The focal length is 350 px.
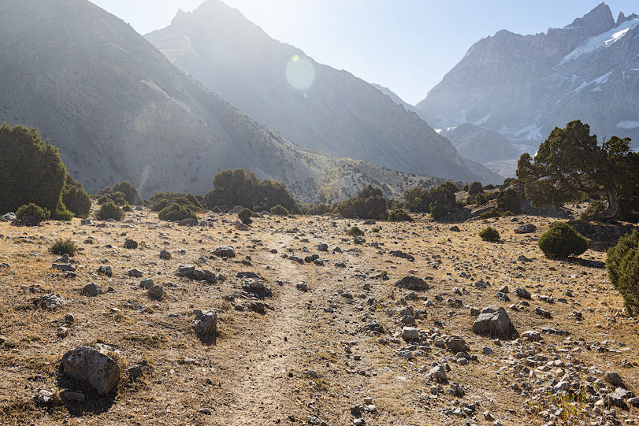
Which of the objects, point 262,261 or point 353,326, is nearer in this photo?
point 353,326

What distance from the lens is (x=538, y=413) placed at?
19.8 feet

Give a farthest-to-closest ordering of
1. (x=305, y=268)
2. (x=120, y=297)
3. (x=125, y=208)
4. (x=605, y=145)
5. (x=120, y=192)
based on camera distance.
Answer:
(x=120, y=192)
(x=125, y=208)
(x=605, y=145)
(x=305, y=268)
(x=120, y=297)

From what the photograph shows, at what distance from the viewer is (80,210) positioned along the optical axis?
96.4 feet

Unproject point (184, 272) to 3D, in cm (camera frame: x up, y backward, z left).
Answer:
(-207, -1243, 466)

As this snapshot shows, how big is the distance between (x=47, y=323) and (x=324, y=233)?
24.7m

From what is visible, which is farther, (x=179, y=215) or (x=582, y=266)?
(x=179, y=215)

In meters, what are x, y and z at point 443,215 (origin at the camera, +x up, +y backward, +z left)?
(-0.32, -44.97, -16.30)

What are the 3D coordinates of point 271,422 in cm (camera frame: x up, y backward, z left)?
(-350, -601, 79)

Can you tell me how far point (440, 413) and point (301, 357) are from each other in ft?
11.0

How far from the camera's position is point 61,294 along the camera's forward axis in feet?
28.6

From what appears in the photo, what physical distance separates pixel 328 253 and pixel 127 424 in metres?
16.4

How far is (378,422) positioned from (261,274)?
30.7 ft

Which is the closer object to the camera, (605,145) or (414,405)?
(414,405)

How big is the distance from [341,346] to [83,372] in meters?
5.53

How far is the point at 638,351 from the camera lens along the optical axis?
25.3ft

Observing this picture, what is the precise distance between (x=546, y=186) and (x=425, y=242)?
11633 millimetres

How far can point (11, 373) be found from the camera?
5.84 metres

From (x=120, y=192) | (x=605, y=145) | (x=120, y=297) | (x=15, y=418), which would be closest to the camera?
(x=15, y=418)

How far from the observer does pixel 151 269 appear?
1248 centimetres

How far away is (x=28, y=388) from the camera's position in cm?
562

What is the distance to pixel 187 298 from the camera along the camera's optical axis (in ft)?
35.1

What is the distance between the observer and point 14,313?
7.54m
